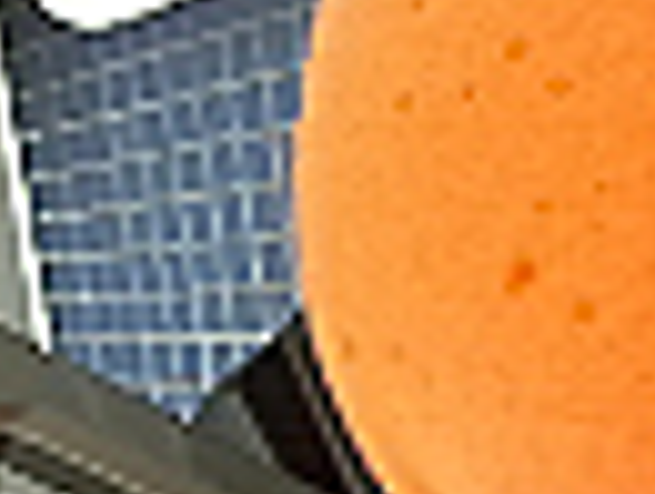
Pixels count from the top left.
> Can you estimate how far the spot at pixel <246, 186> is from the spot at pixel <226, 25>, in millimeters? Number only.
165
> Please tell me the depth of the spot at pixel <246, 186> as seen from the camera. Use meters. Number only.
0.952
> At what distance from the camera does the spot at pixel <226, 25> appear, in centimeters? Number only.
94.2
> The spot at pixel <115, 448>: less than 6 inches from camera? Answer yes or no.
no
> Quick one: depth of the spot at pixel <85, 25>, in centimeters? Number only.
108.8
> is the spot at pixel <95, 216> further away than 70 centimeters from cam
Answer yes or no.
yes
